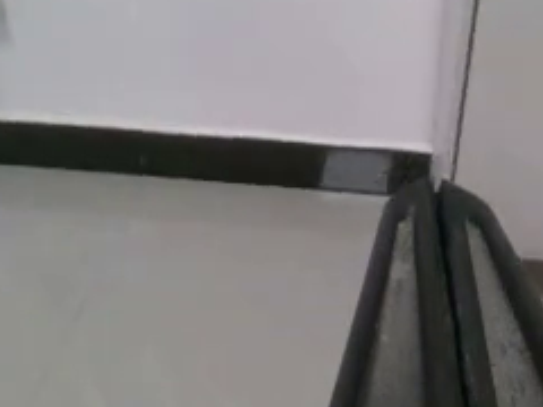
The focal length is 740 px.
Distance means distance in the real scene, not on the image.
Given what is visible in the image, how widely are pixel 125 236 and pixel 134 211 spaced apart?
0.043 meters

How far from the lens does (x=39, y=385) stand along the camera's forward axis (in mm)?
750

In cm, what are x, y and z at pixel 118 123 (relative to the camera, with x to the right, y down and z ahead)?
(-18.4, -9.7, 94.8)

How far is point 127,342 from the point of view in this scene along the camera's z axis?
0.782 m

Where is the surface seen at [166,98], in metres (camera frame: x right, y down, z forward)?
(-0.123, -0.124, 0.916)

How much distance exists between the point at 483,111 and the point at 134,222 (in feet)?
1.577

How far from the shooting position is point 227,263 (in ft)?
2.809

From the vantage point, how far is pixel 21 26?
894 millimetres

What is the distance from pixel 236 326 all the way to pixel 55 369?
0.595 ft

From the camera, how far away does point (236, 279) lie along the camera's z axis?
2.748ft

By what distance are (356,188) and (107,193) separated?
30.9cm

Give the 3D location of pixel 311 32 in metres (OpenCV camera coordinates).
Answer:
(0.045, -0.189, 0.833)

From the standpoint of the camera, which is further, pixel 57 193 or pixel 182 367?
pixel 57 193

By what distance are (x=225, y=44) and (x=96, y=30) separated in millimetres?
147

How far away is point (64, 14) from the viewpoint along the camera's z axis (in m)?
0.876

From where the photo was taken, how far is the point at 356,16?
812 millimetres

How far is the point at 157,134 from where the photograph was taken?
937mm

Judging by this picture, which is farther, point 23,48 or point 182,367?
point 23,48

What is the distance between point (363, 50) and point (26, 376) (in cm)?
49.0

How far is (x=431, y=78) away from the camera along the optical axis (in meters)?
0.834

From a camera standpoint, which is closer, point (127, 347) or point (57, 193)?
point (127, 347)
